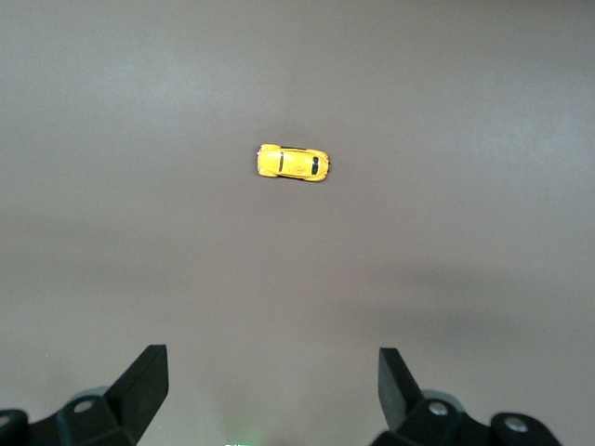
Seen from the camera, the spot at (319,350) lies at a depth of 61 centimeters.
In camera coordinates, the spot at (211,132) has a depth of 55 centimeters.
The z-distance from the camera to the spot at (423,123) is 54 centimeters.
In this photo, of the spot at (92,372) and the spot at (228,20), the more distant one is the spot at (92,372).
